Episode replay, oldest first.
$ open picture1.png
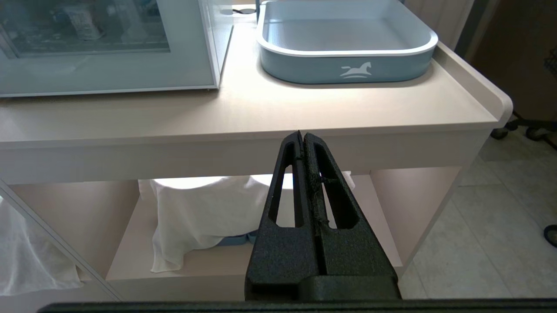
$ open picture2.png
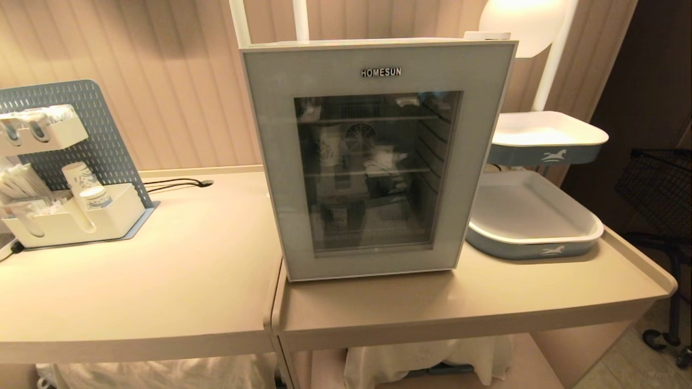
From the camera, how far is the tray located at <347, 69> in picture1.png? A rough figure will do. ~0.50 m
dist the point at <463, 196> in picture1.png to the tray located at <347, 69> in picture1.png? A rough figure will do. ~1.28 m
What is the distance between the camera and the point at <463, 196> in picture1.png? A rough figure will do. ~1.42 m
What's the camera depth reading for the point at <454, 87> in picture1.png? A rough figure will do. ~0.50 m
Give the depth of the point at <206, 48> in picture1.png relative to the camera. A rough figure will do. ~0.44 m
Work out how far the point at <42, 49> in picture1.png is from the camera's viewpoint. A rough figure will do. ~0.44 m
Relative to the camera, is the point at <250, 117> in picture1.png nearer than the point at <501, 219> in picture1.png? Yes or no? yes
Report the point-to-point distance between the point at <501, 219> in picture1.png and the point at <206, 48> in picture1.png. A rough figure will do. ~1.54 m
